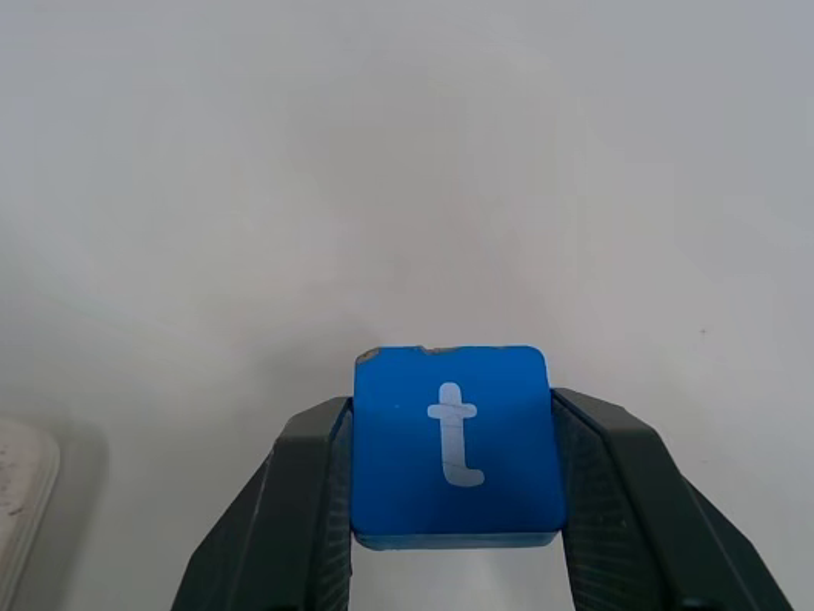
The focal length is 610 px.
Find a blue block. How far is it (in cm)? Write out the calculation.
Pixel: (456, 468)
Opposite edges: (455, 348), (459, 545)
Apparent size = sqrt((459 - 455)^2 + (545 - 348)^2) = 197 px
Actual size: about 3.1 cm
Distance = focal length * actual size / apparent size = 610 * 3.1 / 197 = 9.6 cm
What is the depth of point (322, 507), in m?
0.07
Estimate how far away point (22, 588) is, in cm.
11.8
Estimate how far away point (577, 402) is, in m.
0.09
